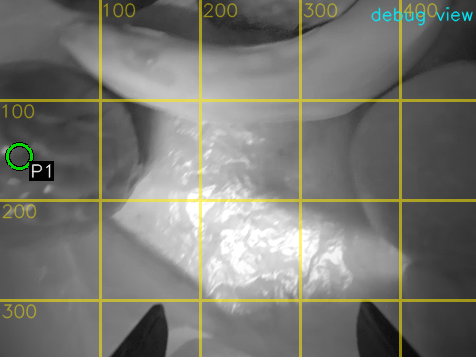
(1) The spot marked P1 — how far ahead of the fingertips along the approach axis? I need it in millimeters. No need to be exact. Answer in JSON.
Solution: {"estimate_mm": 19}
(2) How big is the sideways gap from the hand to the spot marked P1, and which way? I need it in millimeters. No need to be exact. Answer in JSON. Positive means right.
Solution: {"right_mm": -76}
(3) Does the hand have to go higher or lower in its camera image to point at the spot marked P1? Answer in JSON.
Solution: {"estimate": "up"}
